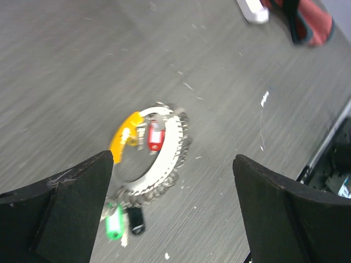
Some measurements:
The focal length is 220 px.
(1) Along the approach direction, how far is the black key at [136, 218] past the fingertips? Answer in centimeters.
Solution: 1.3
(2) To grab the green key at [114, 227], do I steer left or right?
Solution: left
(3) How far ahead, along the approach direction, is the red key at [156, 138] from the gripper fingers? Answer in centimeters.
Solution: 11.1
(4) Left or right: where is the red key at [156, 138] relative to the jaws?
Solution: left
